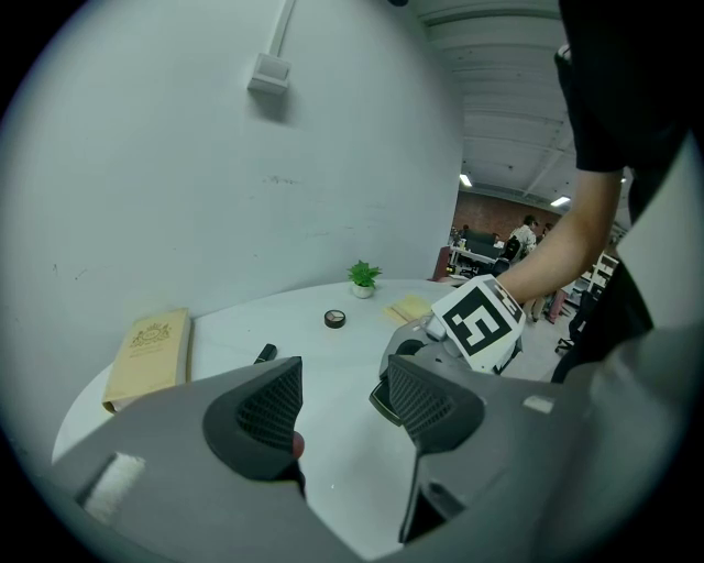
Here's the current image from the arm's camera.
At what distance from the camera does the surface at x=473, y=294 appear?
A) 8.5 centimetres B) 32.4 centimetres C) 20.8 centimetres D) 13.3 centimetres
D)
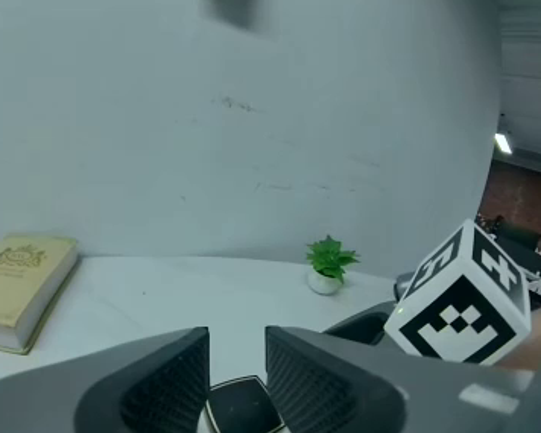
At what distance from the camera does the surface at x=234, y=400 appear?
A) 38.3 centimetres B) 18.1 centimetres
B)
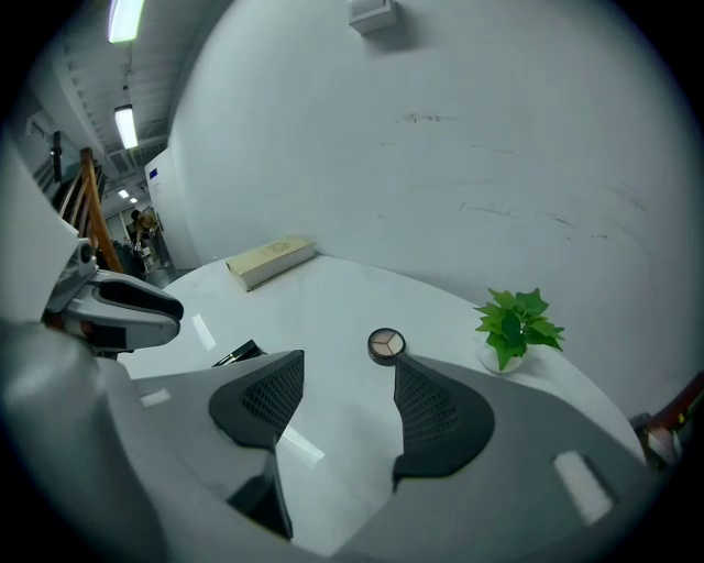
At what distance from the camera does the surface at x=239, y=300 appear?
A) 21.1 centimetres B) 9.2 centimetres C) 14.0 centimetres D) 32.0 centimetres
D)
